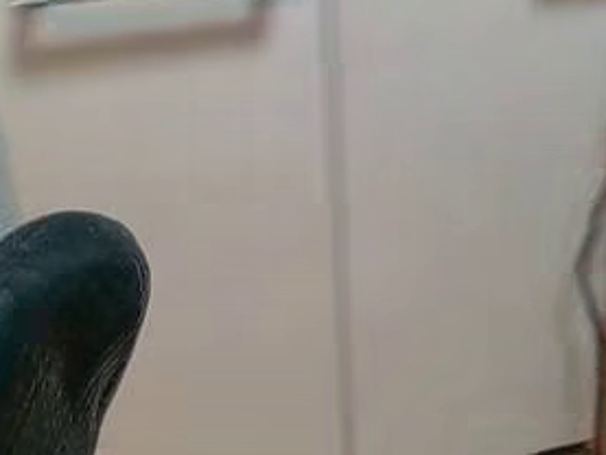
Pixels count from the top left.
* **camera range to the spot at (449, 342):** 95 cm.
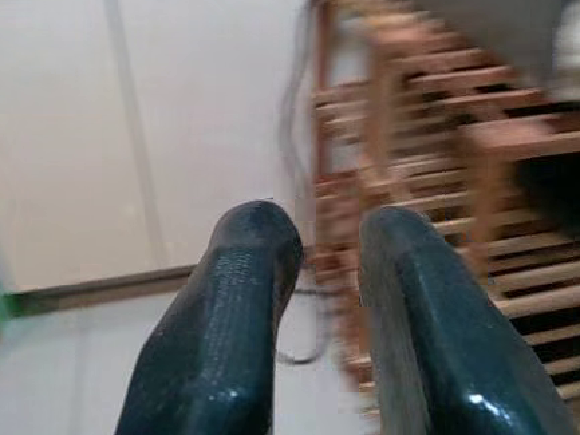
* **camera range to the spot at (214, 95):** 86 cm.
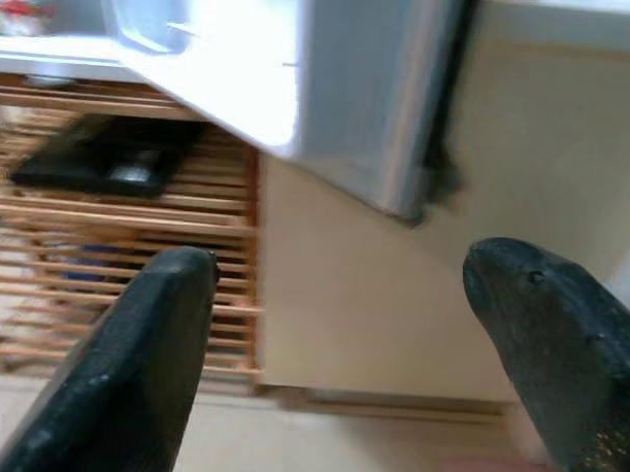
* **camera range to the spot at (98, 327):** 6 cm.
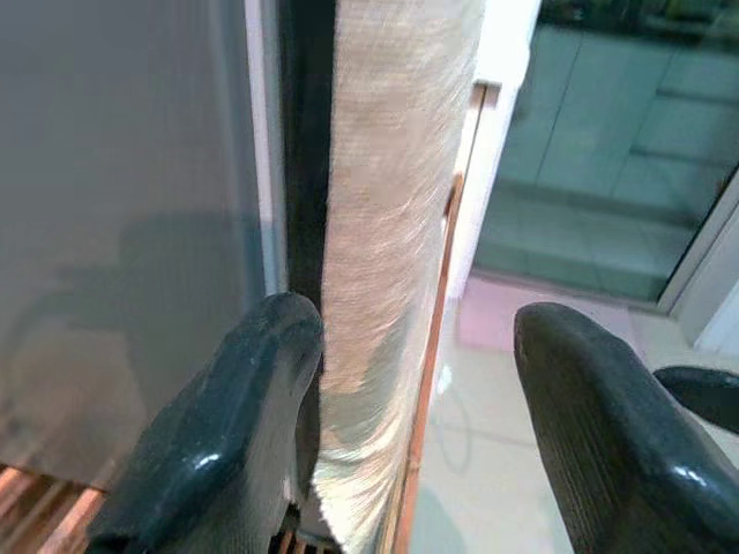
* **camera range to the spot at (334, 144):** 11 cm.
